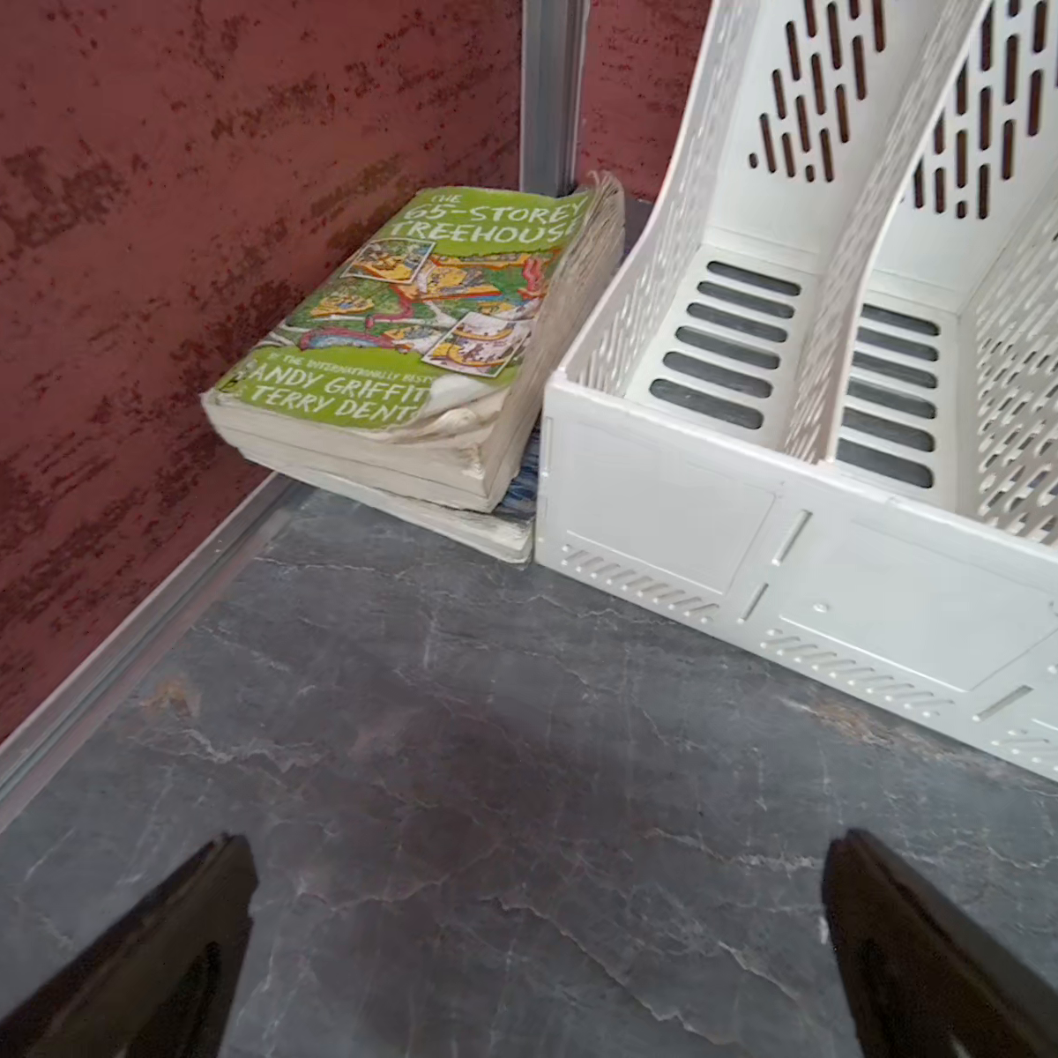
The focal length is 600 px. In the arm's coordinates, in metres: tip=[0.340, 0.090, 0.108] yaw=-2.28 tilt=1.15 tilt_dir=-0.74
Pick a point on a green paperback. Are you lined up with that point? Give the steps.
Green paperback: at (423, 338)
Spot straight below the gripper: (520, 939)
Offset right in the image ≈ -0.048 m
Offset up in the image ≈ 0.202 m
Image right, in the arm's axes = (cos(yaw), sin(yaw)) = (cos(-2.28), sin(-2.28)) = (-0.651, -0.759)
Image up, in the arm's axes = (-sin(yaw), cos(yaw)) = (0.759, -0.651)
Move = offset right × image right + offset up × image up = -0.048 × (-0.651, -0.759) + 0.202 × (0.759, -0.651) = (0.185, -0.095) m
Goal = tip + move = (0.340, 0.090) + (0.185, -0.095) = (0.525, -0.005) m
Distance to move = √(0.185² + (-0.095)²) = 0.208 m
Lined up (within 0.02 m)? 0.208 ≥ 0.02, so no
